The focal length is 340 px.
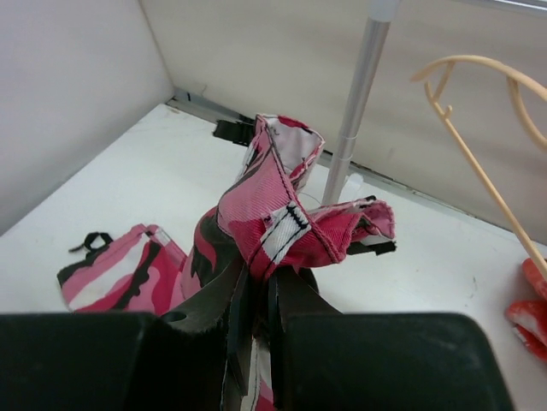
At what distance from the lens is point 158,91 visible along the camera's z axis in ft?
2.978

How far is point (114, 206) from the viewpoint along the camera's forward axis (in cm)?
70.3

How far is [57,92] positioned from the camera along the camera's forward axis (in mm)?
696

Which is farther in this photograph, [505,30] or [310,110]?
[310,110]

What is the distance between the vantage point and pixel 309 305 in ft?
0.269

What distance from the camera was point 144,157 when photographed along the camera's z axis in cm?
78.7

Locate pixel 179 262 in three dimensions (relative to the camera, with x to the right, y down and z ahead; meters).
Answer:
(-0.174, 0.098, 0.610)

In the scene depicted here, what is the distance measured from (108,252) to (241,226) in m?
0.586

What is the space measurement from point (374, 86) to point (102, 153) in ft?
2.049

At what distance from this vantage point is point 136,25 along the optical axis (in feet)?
2.519

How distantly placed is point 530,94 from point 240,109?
0.593m

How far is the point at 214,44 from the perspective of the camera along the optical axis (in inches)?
29.03

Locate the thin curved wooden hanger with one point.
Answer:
(479, 163)

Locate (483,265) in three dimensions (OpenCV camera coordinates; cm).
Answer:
(37.4, 10.2, 60.1)

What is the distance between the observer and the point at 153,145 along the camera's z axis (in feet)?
2.658

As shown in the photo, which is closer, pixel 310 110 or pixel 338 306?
pixel 338 306

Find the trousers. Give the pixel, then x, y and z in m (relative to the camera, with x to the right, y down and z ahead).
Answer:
(256, 199), at (-0.006, -0.003, 0.119)

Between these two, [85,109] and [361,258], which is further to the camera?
[85,109]
